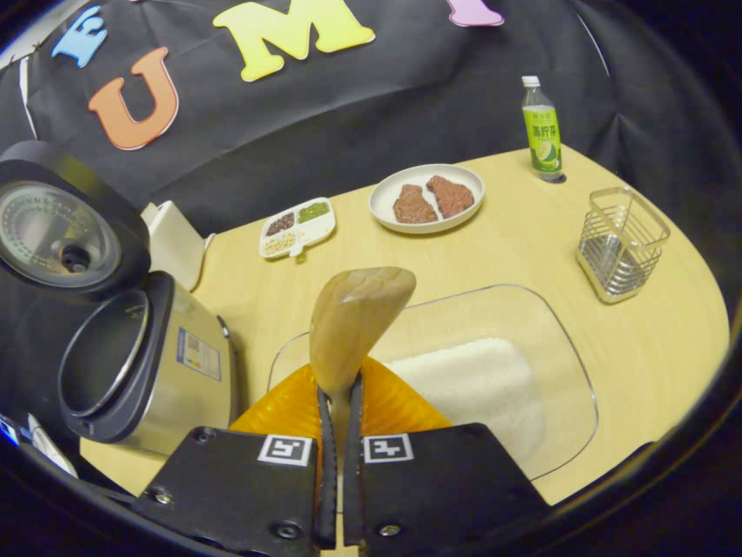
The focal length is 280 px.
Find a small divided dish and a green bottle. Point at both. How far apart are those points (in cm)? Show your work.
Small divided dish: at (301, 226), depth ≈ 54.6 cm
Green bottle: at (539, 113), depth ≈ 31.0 cm
Offset across the image ≈ 45.5 cm
Depth offset = 54.6 - 31.0 = 23.6 cm
Distance = √(offset across the image² + depth offset²) = √(45.5² + 23.6²) = 51.3 cm
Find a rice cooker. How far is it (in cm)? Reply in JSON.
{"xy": [146, 376], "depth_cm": 15.7}
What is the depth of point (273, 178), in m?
0.701
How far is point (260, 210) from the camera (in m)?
0.754
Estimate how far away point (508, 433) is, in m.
0.155
